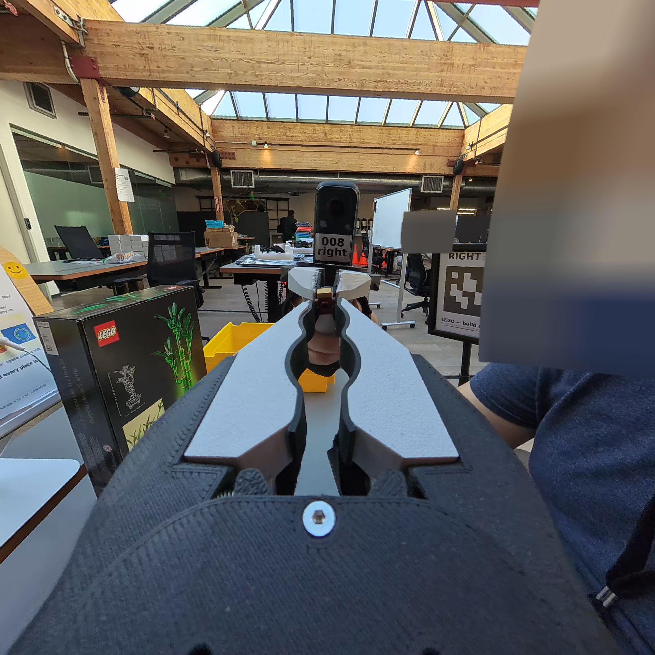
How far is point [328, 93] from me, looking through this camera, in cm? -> The camera is 385.0 cm from point [328, 93].
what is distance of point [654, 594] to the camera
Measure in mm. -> 201 mm from the camera.
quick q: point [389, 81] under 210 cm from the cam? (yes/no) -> no
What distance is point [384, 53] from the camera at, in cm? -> The depth is 359.9 cm.
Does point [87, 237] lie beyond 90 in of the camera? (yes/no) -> yes
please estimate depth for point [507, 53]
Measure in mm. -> 3678 mm or so.
